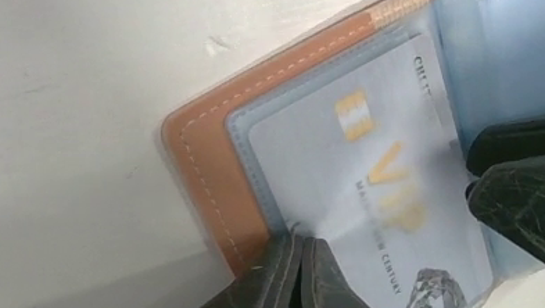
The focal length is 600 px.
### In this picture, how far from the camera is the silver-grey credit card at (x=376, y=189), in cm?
15.7

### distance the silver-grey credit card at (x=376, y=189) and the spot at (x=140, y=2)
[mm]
75

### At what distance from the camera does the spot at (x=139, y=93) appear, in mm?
124

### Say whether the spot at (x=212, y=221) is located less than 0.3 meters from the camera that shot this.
yes

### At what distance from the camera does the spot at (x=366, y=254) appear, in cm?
16.0

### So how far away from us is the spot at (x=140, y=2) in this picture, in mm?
120

